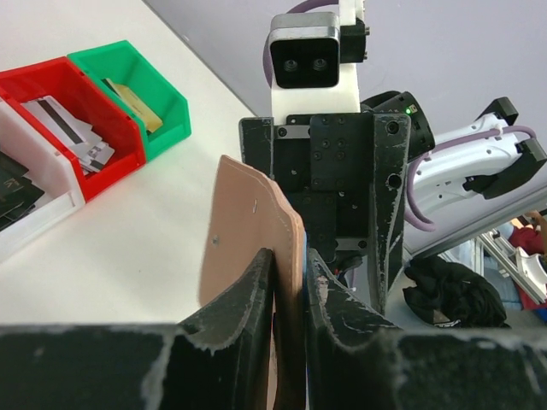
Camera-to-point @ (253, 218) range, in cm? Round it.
16 cm.
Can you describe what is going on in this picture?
A gripper in the foreground is holding a thin tan item upright over a white table. Another robot arm with black and white parts faces it, and several open bins with flat items inside sit on the table at the left. A black cloth or bag and other clutter can be seen beyond the table at the right.
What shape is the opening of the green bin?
Roughly rectangular
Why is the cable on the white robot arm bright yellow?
It isn't yellow; the cable is purple.
